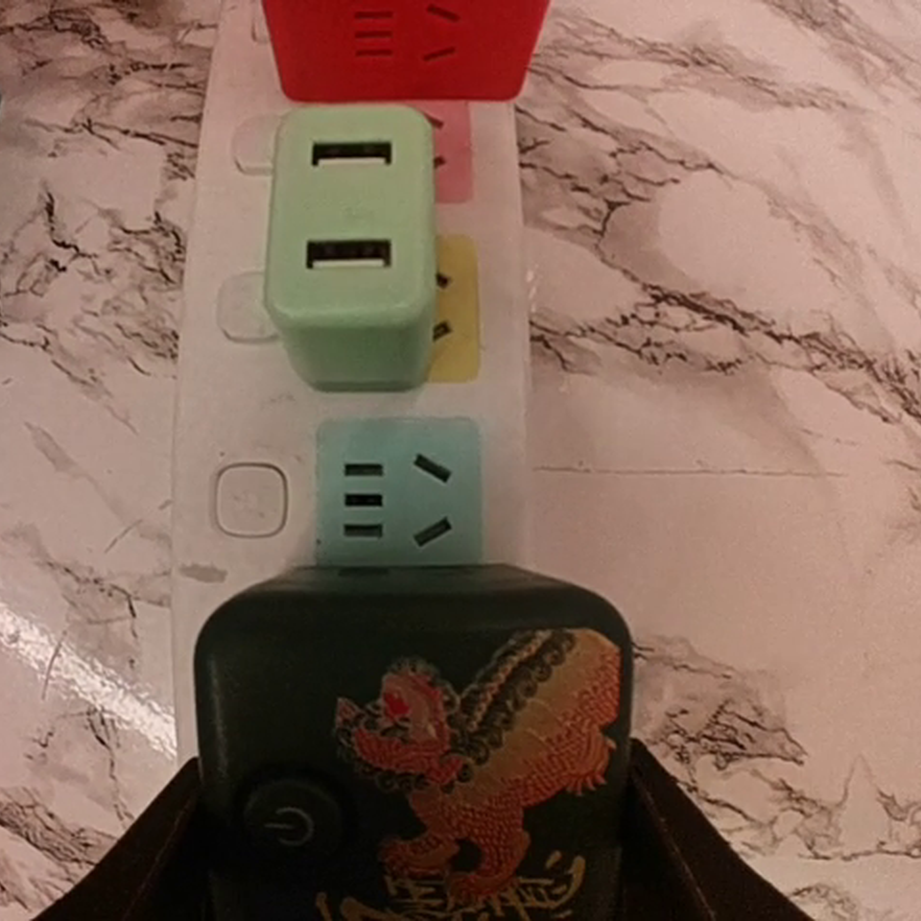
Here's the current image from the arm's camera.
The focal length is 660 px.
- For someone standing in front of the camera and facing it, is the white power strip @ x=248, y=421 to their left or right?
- Right
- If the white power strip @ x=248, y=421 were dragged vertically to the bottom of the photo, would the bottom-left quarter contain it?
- Yes
